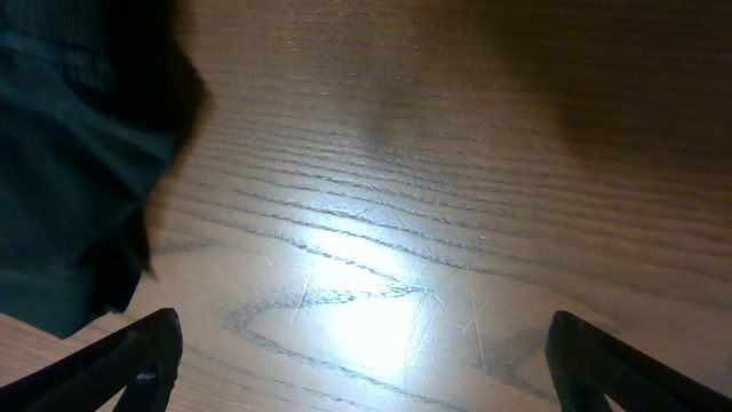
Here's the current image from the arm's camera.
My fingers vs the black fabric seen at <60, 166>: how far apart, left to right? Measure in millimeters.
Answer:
142 mm left
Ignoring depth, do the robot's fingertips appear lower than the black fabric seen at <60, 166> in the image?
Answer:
yes
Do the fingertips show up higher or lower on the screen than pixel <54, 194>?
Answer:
lower
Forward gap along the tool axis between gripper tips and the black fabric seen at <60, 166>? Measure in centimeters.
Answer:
roughly 9.0 cm
